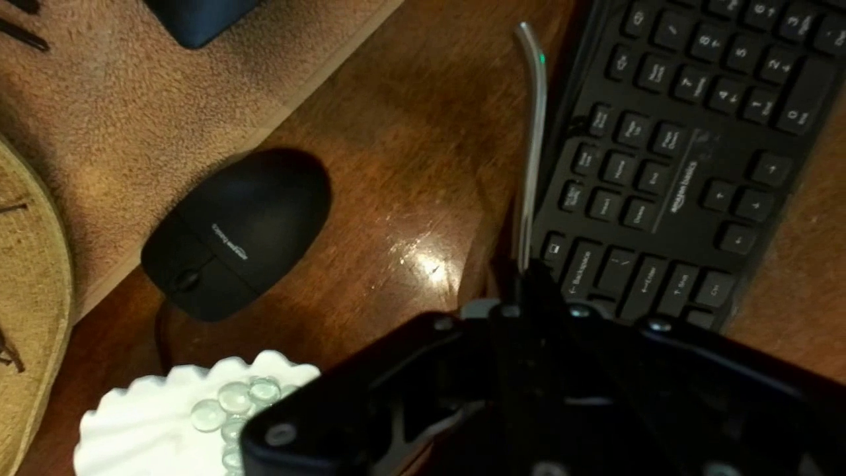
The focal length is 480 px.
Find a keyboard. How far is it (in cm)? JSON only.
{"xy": [700, 165], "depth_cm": 24.3}
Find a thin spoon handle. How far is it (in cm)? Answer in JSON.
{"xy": [535, 125], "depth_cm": 16.1}
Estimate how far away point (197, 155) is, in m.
0.244
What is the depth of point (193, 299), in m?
0.251
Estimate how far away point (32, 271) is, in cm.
25.3
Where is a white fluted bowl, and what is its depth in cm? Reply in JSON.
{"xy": [131, 423], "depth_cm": 26.2}
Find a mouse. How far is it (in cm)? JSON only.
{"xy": [240, 231], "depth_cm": 23.9}
